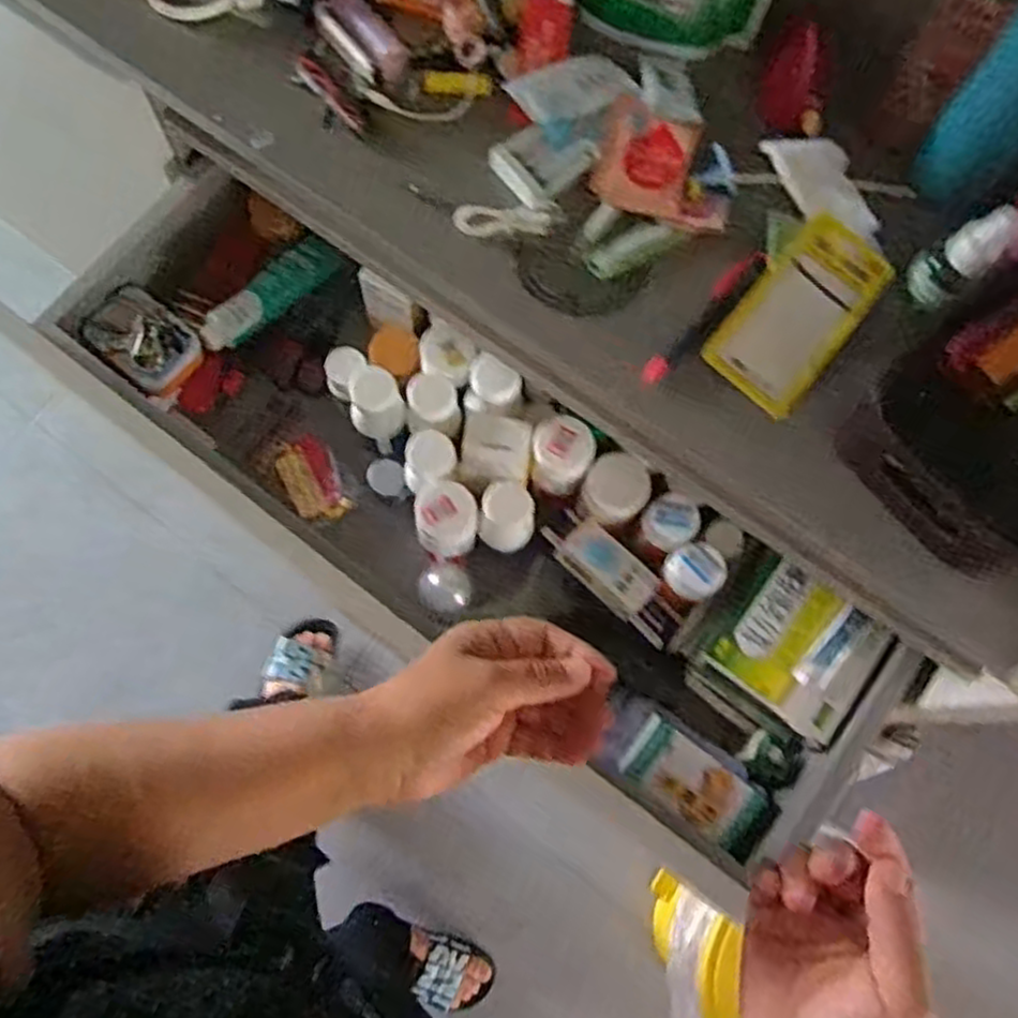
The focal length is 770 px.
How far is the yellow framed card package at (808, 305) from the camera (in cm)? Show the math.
Edge pixels: (858, 235), (738, 391)
Real size ≈ 13.0 cm
Size in pixels = √((858 − 738)² + (391 − 235)²) = 197 px
Depth = focal length × real size ÷ size in pixels = 770 × 13.0 ÷ 197 = 50.8 cm
